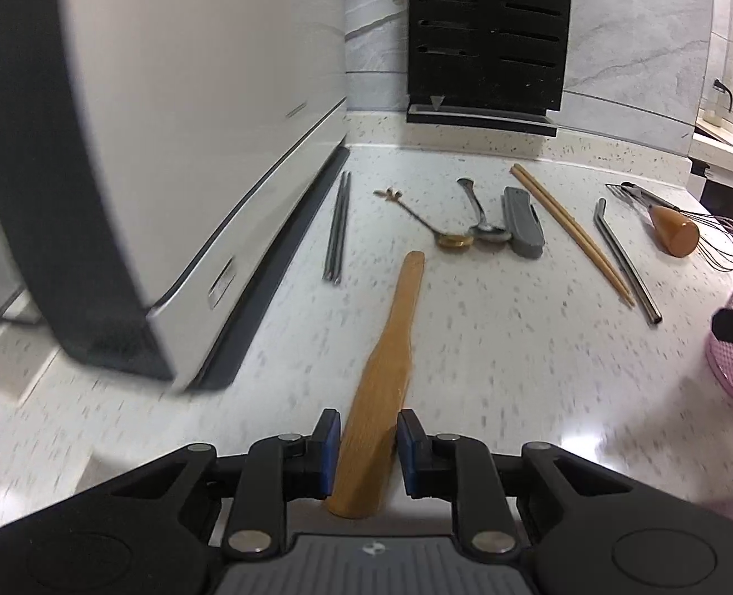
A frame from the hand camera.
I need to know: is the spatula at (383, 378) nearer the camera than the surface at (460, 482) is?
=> no
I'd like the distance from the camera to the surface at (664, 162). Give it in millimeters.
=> around 394 mm
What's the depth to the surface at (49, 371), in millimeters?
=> around 191 mm
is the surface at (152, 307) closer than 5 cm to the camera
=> no
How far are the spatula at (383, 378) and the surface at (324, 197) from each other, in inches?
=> around 8.0 in
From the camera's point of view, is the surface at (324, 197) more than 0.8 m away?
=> no
